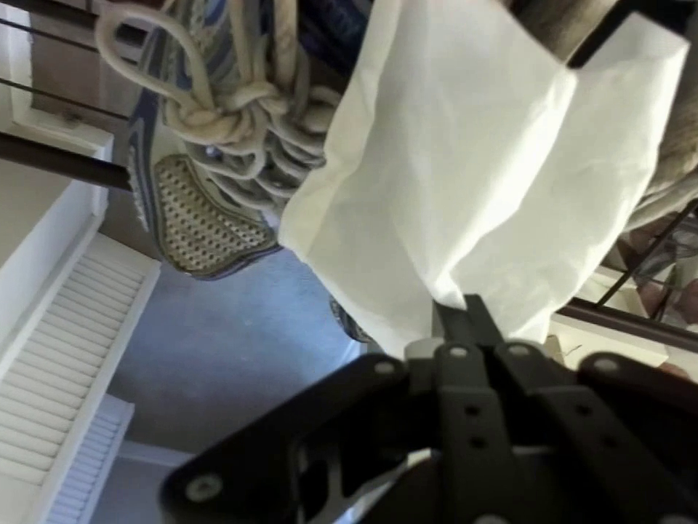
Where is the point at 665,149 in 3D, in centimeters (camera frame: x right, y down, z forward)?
(10.8, -3.8, 17.9)

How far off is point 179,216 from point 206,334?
5.963ft

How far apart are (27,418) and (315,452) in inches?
57.19

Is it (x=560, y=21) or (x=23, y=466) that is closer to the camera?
(x=560, y=21)

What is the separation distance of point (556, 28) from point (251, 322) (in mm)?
1834

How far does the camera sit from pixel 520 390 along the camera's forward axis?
0.364 ft

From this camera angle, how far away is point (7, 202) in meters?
1.176

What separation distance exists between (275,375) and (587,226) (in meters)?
2.077

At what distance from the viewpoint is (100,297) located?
1.575 meters

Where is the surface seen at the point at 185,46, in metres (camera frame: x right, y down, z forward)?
(-0.049, -0.065, 0.162)

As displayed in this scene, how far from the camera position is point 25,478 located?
4.062 ft

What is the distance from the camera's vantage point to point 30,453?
1.264m

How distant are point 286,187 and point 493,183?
93 mm

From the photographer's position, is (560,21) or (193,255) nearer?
(560,21)

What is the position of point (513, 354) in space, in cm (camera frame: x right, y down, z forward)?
(3.9, 2.2, 12.5)

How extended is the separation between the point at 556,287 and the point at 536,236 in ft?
0.056

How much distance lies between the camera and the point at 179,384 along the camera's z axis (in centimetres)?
220.0

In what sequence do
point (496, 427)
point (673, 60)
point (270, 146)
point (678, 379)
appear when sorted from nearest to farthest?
point (496, 427)
point (678, 379)
point (673, 60)
point (270, 146)

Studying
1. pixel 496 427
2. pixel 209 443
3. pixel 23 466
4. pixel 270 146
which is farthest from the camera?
pixel 209 443

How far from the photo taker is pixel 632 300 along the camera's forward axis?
1.138 m

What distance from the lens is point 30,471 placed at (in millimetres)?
1249

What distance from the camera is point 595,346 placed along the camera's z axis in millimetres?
1051

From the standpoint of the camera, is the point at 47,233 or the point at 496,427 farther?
the point at 47,233
